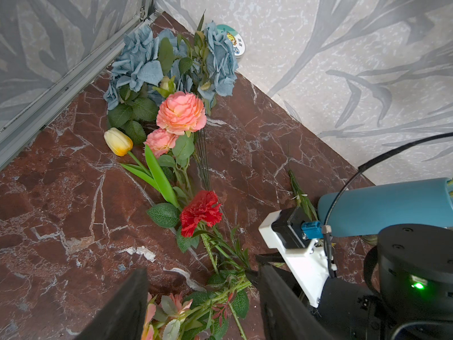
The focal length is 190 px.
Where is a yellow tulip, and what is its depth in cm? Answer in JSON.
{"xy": [119, 140], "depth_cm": 30.0}
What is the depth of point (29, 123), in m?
0.326
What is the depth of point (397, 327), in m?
0.151
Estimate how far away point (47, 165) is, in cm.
27.7
